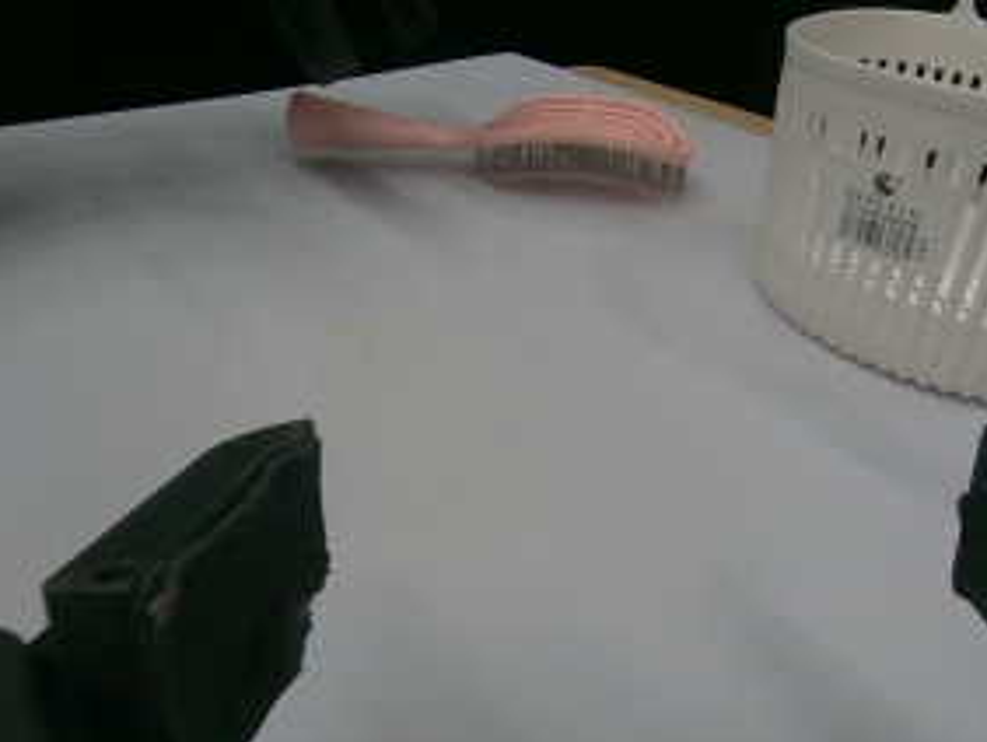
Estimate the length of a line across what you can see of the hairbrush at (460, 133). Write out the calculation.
Real size ≈ 23.0 cm
Endpoints: (287, 118), (691, 153)
Size in the image = sqrt((691 - 287)^2 + (153 - 118)^2) = 406 px
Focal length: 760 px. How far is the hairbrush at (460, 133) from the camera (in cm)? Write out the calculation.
Depth = focal length * real size / size in the image = 760 * 23.0 / 406 = 43.1 cm
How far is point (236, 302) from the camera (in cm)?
31.2
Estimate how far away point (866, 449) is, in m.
0.245
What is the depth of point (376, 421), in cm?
25.1
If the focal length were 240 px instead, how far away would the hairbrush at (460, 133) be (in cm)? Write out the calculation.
Depth = focal length * real size / size in the image = 240 * 23.0 / 406 = 13.6 cm
